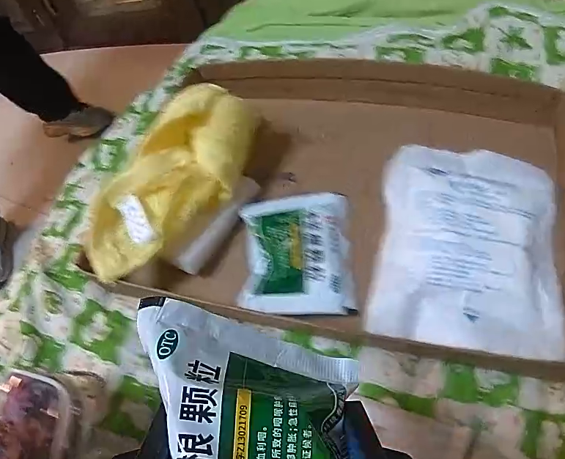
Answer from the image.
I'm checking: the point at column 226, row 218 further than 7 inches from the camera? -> yes
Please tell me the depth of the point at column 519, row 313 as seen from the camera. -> Somewhere near 8.8 inches.
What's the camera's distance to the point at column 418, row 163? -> Depth: 11.3 inches.
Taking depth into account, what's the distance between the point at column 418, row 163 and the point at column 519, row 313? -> They're about 4.6 inches apart.
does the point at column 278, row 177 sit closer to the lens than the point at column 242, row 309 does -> no
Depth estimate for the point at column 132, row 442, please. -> It's roughly 9.3 inches from the lens.
